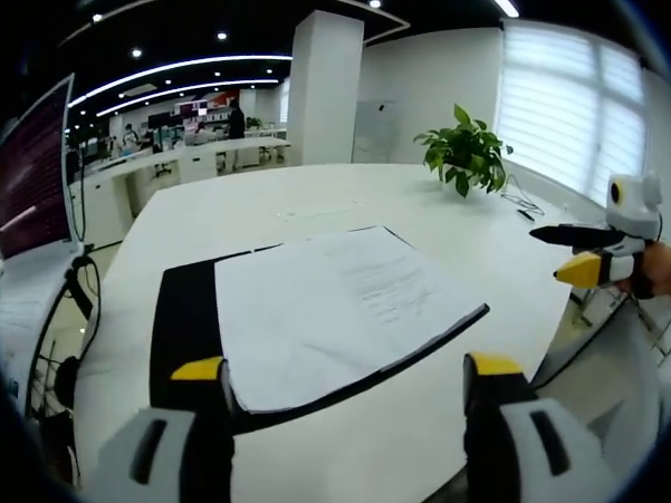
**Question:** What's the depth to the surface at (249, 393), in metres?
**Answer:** ~0.198 metres

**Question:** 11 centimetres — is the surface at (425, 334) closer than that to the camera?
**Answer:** no

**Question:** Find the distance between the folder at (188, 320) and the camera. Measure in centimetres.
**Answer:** ~27.2 centimetres

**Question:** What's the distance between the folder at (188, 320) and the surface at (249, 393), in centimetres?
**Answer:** ~14.7 centimetres

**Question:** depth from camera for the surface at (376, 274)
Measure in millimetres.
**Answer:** ~371 millimetres

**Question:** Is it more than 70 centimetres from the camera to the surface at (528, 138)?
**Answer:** yes

